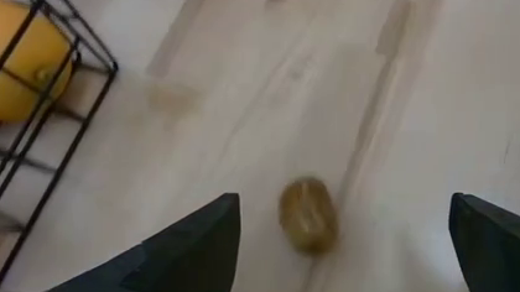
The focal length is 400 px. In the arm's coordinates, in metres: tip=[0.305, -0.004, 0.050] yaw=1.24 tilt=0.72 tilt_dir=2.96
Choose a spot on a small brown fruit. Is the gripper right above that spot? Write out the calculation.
Small brown fruit: at (308, 214)
Going straight down, the gripper lands at: (354, 237)
Offset right in the image ≈ -0.017 m
Offset up in the image ≈ 0.008 m
Image right, in the arm's axes = (cos(yaw), sin(yaw)) = (cos(1.24), sin(1.24)) = (0.325, 0.946)
Image up, in the arm's axes = (-sin(yaw), cos(yaw)) = (-0.946, 0.325)
Move = offset right × image right + offset up × image up = -0.017 × (0.325, 0.946) + 0.008 × (-0.946, 0.325) = (-0.013, -0.013) m
Goal = tip + move = (0.305, -0.004) + (-0.013, -0.013) = (0.292, -0.017) m
Distance to move = √((-0.013)² + (-0.013)²) = 0.018 m
Lined up (within 0.02 m)? 0.018 < 0.02, so yes
